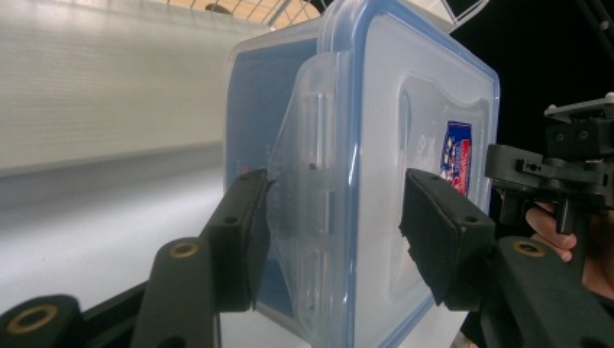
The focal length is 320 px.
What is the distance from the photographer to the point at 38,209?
0.645 feet

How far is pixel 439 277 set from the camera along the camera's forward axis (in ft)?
0.26

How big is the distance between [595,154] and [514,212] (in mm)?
74

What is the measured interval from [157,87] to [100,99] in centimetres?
4.8

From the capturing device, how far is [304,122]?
0.11 metres

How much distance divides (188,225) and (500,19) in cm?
110.7

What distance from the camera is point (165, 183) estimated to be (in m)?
0.26

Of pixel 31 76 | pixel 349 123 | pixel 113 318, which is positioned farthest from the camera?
pixel 31 76

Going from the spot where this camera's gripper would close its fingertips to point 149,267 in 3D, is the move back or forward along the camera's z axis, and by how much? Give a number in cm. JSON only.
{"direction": "forward", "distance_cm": 11.2}

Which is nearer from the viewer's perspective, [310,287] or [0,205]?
[310,287]

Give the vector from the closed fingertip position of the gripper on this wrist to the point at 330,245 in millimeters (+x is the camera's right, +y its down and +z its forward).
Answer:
(-2, 16, -12)

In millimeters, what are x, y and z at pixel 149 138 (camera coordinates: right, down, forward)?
(-125, -28, 249)

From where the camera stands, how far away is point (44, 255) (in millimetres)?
190

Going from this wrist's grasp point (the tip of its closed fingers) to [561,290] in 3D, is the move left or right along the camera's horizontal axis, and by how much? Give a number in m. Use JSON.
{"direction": "right", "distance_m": 0.035}

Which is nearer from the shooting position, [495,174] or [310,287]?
[310,287]

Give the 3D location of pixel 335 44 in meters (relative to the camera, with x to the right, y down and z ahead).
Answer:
(0.009, -0.040, 0.095)

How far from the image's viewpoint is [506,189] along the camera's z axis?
0.909ft

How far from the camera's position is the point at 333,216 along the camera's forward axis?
100mm

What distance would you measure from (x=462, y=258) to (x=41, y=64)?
0.926 feet

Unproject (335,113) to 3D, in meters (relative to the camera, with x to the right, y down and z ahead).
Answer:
(0.009, -0.019, 0.097)

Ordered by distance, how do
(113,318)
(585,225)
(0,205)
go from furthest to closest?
(585,225), (0,205), (113,318)

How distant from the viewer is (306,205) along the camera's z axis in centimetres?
10.8

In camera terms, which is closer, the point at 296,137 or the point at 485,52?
the point at 296,137

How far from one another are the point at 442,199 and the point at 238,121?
110 millimetres

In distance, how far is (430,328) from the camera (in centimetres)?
40.7

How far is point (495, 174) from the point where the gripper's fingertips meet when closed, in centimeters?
15.3

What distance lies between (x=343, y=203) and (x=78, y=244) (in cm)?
19.5
